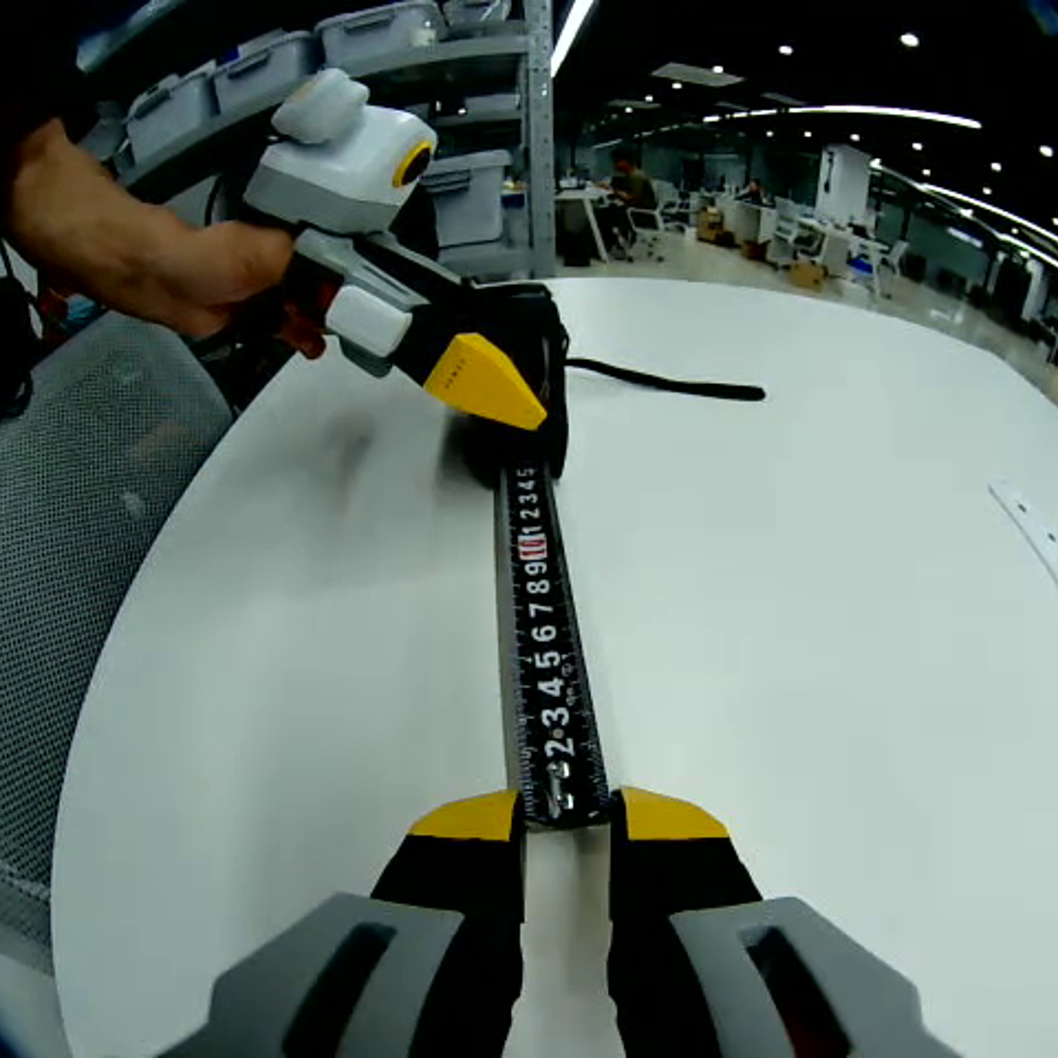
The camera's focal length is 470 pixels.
**Can you estimate how wide the tape measure actually is? Reply in plain English.**
The true width of the tape measure is 0.024 m.

**What is the distance between the camera and the tape measure? Reply in plain English.**
The distance from the camera to the tape measure is 0.112 m.

